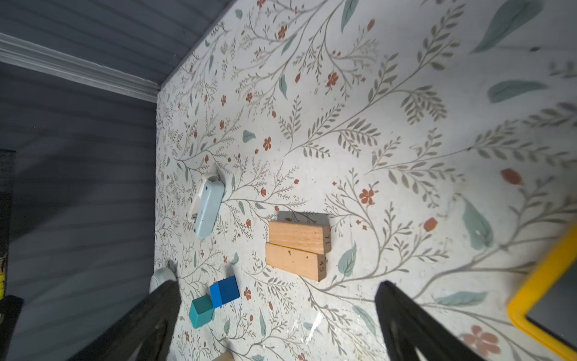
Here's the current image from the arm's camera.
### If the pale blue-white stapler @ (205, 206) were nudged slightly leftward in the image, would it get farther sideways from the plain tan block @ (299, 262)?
yes

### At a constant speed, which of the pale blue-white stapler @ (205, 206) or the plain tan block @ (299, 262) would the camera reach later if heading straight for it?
the pale blue-white stapler

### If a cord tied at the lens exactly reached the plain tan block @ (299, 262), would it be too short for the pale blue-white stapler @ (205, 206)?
yes

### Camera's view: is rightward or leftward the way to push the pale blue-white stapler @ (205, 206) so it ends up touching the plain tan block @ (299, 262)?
rightward

